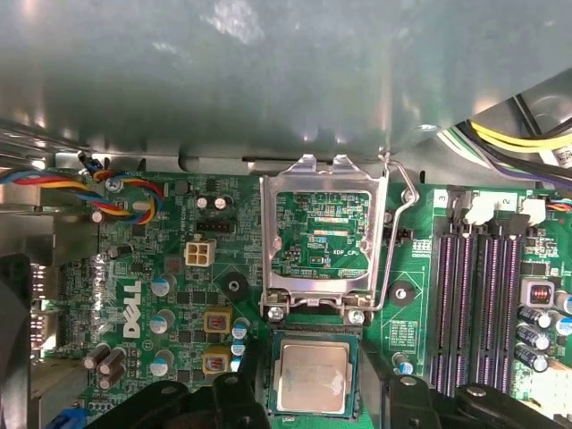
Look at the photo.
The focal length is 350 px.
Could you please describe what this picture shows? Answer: A black gripper holds a processor over a green Dell circuit board, with an open metal socket frame, dark memory slots and colourful wires around it.
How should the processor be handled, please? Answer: Please hold it gently by its edges and avoid touching the contacts on its underside.
Estimate the distance that separates the spot at x=399, y=333 and the cpu at pixel x=312, y=378. Measure in centimetres. Answer: about 4.4 centimeters
Quick sanity check: the spot at x=263, y=320 more than 33 centimeters out from the camera? (yes/no) Answer: no
distance camera the spot at x=162, y=377
Measure in centimetres. Answer: about 16.2 centimeters
The cpu at pixel x=312, y=378 — depth (centimetres)? Answer: about 15.4 centimeters
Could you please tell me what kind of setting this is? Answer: It appears to be the inside of an opened computer case.
